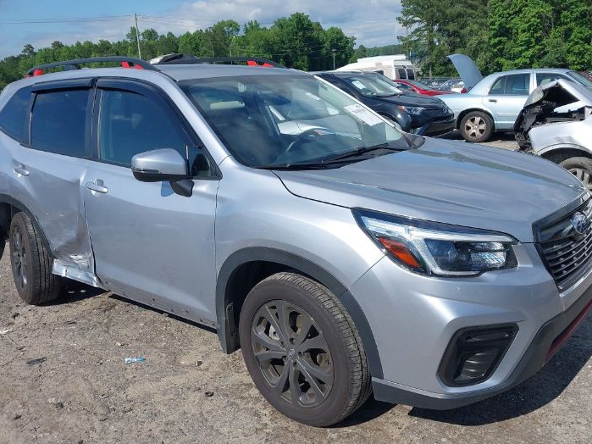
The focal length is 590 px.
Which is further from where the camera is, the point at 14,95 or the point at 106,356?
the point at 14,95

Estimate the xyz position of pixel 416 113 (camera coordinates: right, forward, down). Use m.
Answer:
(2.47, 12.17, -2.21)

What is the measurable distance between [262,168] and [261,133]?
384 millimetres

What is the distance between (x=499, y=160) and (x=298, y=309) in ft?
5.60

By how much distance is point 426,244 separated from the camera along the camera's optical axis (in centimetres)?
253

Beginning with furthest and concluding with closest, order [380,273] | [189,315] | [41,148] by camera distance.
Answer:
[41,148], [189,315], [380,273]

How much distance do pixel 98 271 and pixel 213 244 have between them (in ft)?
4.30

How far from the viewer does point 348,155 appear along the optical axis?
3.50 meters

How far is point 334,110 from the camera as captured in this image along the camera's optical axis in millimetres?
4053

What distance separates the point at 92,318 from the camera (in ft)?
15.2

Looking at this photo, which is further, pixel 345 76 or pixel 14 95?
pixel 345 76

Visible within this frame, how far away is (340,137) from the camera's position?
374 cm

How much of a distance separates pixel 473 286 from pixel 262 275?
124 centimetres

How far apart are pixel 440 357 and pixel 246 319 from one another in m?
1.08

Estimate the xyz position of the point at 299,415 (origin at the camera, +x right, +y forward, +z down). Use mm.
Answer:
(17, 3002, 986)

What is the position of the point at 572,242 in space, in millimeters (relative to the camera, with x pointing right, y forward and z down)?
(1376, 2928, 103)

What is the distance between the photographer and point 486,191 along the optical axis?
2936 mm

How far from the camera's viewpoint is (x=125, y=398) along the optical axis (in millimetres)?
3438

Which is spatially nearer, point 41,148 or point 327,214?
point 327,214

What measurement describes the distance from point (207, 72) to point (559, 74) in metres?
11.0

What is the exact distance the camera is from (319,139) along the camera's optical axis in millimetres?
3602

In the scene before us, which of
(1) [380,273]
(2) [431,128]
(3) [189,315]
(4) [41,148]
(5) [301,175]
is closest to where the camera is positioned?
(1) [380,273]

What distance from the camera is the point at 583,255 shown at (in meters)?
3.04
